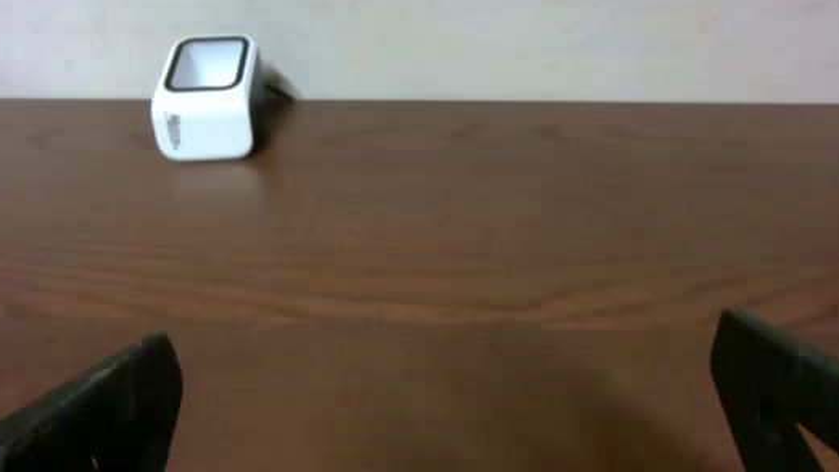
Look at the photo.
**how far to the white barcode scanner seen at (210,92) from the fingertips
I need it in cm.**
43.9 cm

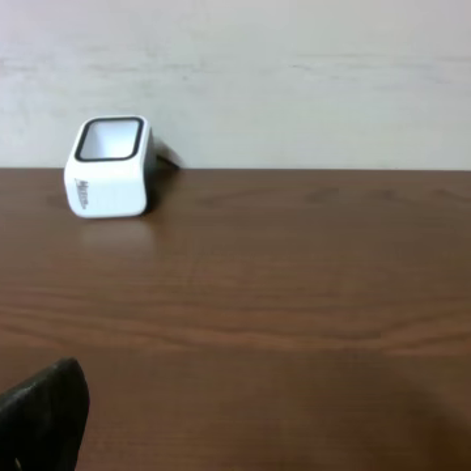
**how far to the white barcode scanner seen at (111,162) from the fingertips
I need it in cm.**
43.8 cm

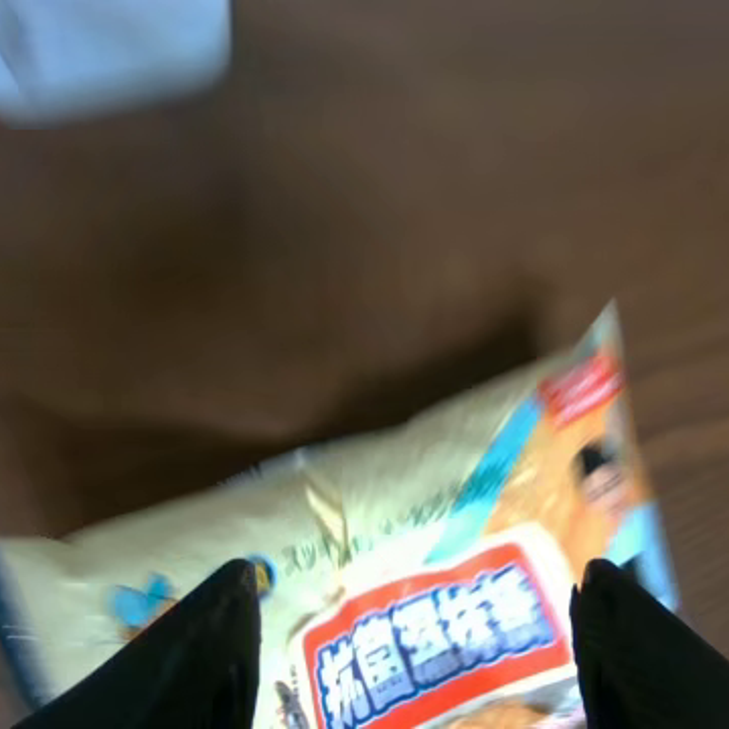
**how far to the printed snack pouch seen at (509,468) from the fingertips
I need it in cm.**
11.1 cm

